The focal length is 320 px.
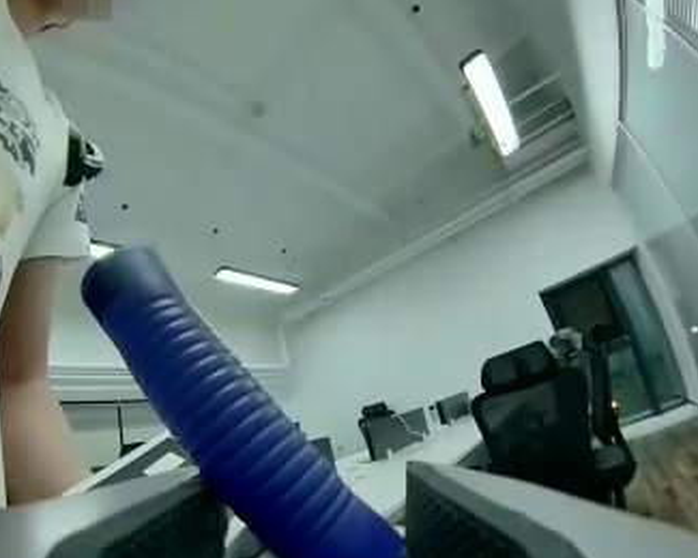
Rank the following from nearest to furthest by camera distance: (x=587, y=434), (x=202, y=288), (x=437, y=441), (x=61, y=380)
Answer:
(x=587, y=434), (x=437, y=441), (x=61, y=380), (x=202, y=288)

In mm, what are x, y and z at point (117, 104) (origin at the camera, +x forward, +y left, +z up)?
(2062, 1789, 1445)

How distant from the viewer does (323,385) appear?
16.291 ft

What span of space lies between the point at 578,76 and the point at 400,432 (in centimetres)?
316.0

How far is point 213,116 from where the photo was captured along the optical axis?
2.50 metres

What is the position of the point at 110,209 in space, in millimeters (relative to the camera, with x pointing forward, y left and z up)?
(2880, 2480, 791)

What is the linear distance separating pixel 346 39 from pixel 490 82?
1.17 meters

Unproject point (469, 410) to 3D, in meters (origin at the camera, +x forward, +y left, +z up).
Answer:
(3.497, -1.413, -1.495)

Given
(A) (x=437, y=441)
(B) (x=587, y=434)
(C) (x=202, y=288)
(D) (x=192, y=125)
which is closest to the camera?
(B) (x=587, y=434)

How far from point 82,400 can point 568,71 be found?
6.21m

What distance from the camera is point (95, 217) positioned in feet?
9.46

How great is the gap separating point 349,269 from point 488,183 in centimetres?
227.0

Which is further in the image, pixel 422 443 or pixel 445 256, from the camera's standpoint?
pixel 445 256

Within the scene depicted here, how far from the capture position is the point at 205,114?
244.7 centimetres

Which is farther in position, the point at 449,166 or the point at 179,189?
the point at 449,166

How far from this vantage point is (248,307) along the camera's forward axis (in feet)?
17.15

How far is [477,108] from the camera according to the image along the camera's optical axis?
328.9 cm

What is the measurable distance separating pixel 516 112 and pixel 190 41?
3.14 metres

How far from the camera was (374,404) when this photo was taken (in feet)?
14.51

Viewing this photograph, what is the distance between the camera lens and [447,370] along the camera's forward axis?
3.98 metres

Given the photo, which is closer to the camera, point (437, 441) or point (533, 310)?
point (437, 441)

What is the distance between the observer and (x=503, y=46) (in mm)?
2702

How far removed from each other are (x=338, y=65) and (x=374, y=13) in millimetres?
515
